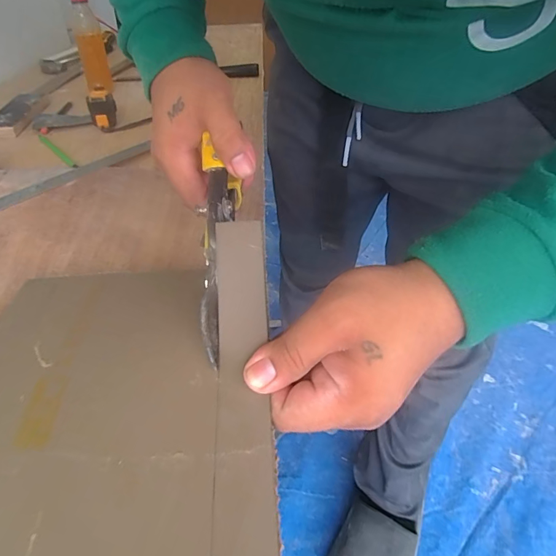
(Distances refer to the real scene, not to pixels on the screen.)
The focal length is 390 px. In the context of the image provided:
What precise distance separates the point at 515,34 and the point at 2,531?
40.6 centimetres

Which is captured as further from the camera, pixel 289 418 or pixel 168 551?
pixel 289 418

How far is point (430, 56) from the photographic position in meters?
0.280

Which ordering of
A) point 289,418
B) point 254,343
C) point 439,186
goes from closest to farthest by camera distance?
point 289,418 → point 254,343 → point 439,186

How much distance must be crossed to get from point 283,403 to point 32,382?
14.8cm

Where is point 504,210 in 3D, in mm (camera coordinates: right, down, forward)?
(122, -40, 230)

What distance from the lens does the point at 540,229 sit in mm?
216

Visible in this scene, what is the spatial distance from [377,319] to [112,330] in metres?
0.163

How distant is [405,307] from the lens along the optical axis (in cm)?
21.0

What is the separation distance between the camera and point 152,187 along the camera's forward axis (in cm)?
44.8

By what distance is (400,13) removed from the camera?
0.239 metres

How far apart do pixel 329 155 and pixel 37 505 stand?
0.422 metres

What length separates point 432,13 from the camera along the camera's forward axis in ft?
0.773

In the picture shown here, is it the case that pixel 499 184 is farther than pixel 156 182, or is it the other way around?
pixel 156 182

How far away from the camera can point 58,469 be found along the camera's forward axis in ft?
0.648

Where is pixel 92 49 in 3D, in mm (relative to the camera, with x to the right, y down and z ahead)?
(-363, -449, 679)

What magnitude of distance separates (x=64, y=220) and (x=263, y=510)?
0.338m

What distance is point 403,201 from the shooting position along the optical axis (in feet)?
1.681

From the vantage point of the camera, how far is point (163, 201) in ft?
1.391

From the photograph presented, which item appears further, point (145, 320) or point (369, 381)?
point (145, 320)

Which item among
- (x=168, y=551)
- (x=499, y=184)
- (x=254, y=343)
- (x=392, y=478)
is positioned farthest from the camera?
(x=392, y=478)

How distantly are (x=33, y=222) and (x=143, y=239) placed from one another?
0.133 meters

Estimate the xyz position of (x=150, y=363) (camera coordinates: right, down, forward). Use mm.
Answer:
(-78, 49, 236)
